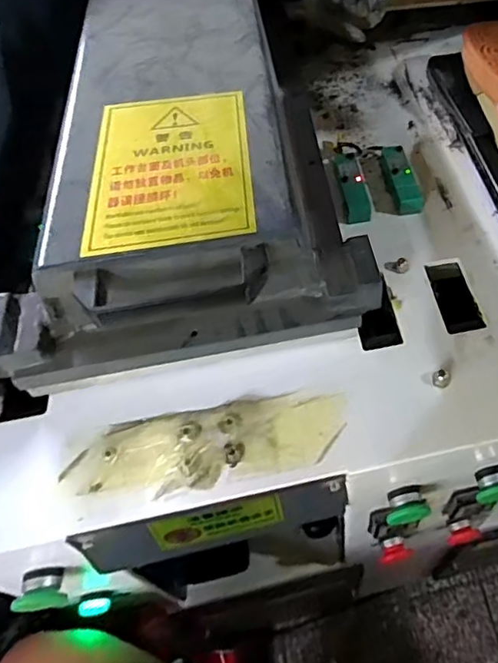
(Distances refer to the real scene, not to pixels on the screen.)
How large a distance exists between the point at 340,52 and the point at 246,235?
462mm

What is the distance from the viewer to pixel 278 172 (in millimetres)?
435

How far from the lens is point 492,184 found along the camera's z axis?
0.56 m

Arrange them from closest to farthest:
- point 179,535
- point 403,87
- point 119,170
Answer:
point 119,170
point 179,535
point 403,87

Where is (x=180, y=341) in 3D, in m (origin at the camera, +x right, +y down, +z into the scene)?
(-0.053, 0.002, 0.484)

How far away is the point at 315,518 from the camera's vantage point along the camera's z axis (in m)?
0.80

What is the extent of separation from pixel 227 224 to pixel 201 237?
2.1cm

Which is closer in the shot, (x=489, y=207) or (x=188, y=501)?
(x=188, y=501)

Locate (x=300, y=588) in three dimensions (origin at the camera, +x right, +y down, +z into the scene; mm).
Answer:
(99, 411, 1052)

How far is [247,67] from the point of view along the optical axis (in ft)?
1.67

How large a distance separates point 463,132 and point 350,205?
0.19m

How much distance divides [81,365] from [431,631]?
3.197 ft

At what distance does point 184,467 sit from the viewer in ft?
1.56

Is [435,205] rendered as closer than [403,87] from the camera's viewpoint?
Yes

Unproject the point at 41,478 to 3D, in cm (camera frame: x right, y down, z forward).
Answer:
(-15.2, 10.1, 49.6)

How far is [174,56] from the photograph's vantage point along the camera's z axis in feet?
1.75

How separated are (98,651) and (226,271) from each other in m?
0.40

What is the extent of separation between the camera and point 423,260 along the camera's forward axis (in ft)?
1.75

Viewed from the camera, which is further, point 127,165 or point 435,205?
point 435,205

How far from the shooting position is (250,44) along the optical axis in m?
0.53

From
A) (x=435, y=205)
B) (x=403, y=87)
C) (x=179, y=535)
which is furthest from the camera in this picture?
(x=403, y=87)

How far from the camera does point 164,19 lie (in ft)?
1.85

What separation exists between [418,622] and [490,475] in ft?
2.53
